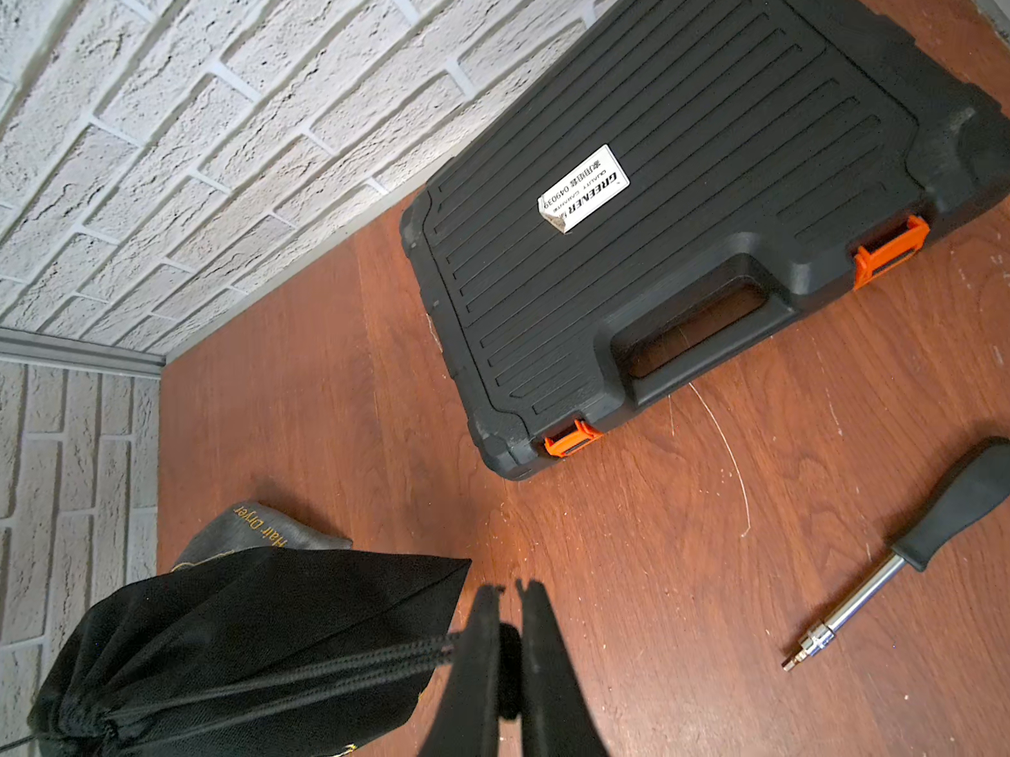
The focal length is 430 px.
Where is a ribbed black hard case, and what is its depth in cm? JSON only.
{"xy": [777, 119], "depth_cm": 25.9}
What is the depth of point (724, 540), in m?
0.316
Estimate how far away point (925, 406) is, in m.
0.271
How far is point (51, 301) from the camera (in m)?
0.615
